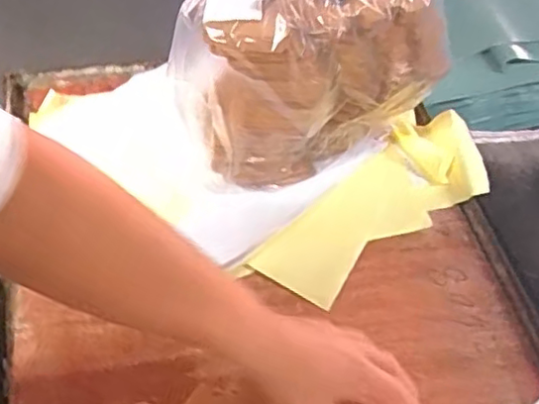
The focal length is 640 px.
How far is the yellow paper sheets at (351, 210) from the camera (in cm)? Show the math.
Opposite edges: (256, 272), (463, 120)
Actual span ≈ 26.9 cm
Span in pixels = sqrt((463 - 256)^2 + (272 - 120)^2) = 257 px
Depth = focal length * actual span / span in pixels = 640 * 26.9 / 257 = 67.0 cm
